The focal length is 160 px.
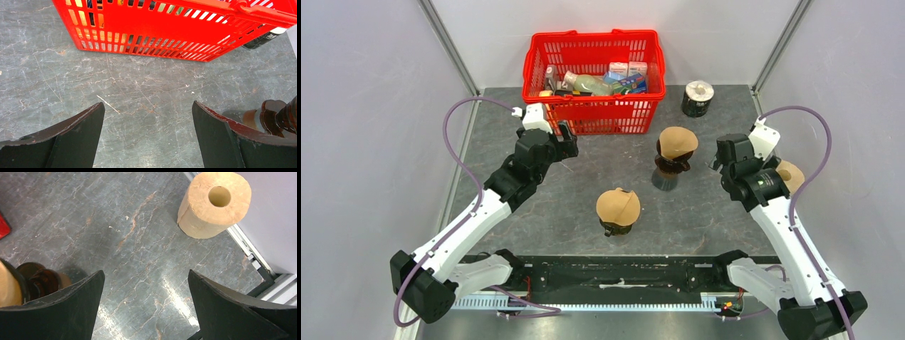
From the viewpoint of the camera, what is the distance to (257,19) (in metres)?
0.270

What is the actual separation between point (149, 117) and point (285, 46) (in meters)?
0.654

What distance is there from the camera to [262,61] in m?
0.584

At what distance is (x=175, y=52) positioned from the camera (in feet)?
1.396

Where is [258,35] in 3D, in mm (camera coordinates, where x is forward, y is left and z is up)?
(346, -238, 106)

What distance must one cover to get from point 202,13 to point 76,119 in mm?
260

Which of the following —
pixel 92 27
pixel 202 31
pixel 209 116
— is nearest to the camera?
pixel 209 116

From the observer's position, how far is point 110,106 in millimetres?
383

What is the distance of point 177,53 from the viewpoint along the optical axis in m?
0.428

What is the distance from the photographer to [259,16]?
0.264 m

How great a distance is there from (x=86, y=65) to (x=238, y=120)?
0.403m

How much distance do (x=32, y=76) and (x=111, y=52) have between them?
0.183 m

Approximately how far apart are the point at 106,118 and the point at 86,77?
109 millimetres

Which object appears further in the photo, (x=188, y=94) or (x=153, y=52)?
(x=188, y=94)

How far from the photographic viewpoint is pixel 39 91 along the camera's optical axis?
35.1 cm

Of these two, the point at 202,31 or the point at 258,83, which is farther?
the point at 258,83

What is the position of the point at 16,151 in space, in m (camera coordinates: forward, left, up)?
(0.052, 0.042, -0.022)

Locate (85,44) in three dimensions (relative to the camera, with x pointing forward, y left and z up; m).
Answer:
(0.378, 0.146, 0.091)

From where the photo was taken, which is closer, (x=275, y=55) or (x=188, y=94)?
(x=188, y=94)

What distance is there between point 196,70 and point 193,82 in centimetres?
4.0

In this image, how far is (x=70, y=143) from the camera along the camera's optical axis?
0.085 meters

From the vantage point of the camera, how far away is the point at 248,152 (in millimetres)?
65

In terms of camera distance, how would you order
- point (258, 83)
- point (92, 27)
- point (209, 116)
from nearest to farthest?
point (209, 116), point (92, 27), point (258, 83)
